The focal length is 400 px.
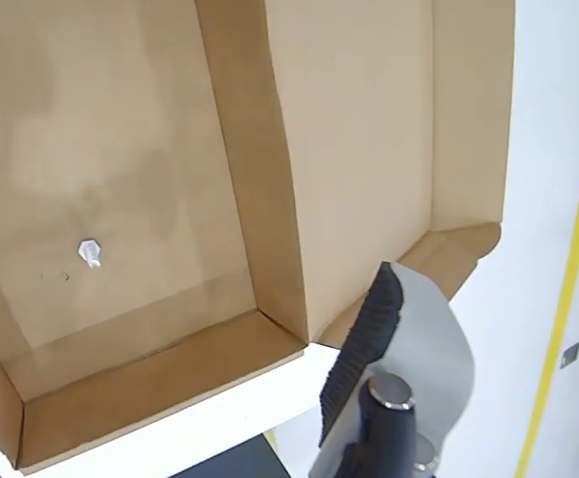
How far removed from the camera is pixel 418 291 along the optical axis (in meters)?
0.109

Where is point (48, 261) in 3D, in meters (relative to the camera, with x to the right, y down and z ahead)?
(-0.159, 0.014, 0.238)

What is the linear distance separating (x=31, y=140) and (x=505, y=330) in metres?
2.034

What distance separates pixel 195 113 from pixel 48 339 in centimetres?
18.8

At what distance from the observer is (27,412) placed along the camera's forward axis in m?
0.243

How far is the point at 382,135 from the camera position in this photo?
0.329 metres

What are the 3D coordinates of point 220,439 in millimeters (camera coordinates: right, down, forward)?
(-66, 196, 370)

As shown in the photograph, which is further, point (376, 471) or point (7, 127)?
point (7, 127)

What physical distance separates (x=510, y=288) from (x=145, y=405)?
183.5 centimetres

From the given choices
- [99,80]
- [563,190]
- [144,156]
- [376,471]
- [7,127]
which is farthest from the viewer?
[563,190]

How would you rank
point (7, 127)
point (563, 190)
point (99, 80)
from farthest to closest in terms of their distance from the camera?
point (563, 190), point (99, 80), point (7, 127)

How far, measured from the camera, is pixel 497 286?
1.757 m

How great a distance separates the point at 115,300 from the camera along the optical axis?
0.885ft

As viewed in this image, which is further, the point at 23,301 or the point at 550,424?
the point at 550,424

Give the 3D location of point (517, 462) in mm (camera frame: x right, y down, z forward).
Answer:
(1290, 1270, 2455)

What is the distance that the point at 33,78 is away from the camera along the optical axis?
0.210m

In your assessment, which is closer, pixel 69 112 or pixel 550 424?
pixel 69 112

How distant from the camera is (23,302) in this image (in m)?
0.236

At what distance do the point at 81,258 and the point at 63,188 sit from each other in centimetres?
4.9

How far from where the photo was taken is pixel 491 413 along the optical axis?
2.105m

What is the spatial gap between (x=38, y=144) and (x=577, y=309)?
244.4 cm

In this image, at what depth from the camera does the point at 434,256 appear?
39.6 cm

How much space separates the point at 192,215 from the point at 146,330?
9.6 centimetres
